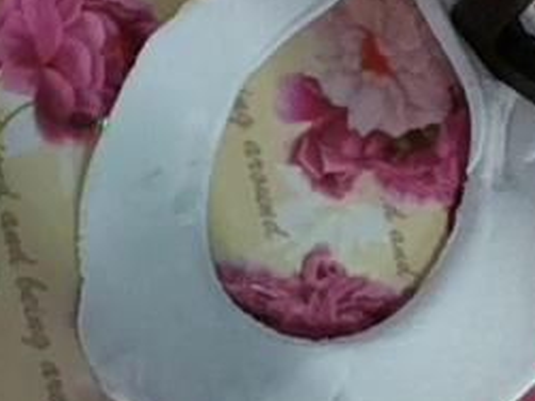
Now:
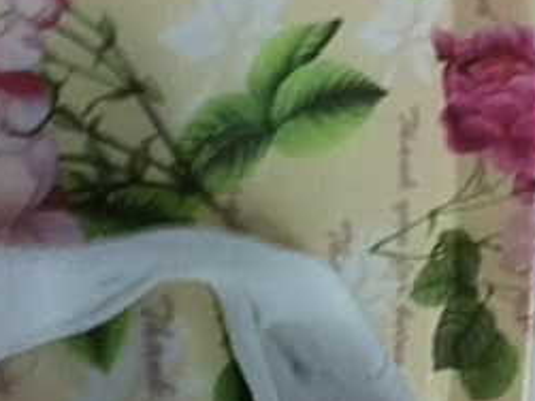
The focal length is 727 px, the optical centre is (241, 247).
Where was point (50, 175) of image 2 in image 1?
out of view
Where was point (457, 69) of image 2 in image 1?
out of view
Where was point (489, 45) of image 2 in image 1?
out of view
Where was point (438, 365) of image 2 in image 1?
out of view
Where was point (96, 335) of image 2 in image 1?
out of view
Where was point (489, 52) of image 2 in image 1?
out of view
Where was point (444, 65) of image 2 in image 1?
out of view
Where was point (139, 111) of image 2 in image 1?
out of view
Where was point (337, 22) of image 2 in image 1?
out of view
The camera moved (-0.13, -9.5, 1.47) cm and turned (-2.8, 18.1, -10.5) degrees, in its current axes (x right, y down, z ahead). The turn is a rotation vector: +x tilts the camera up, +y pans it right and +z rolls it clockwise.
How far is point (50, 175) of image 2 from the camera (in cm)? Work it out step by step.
In image 1: out of view, so can't triangulate
Depth by eye: about 9.9 cm
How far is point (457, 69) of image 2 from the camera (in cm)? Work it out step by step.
In image 1: out of view, so can't triangulate
Depth by eye: about 13.5 cm
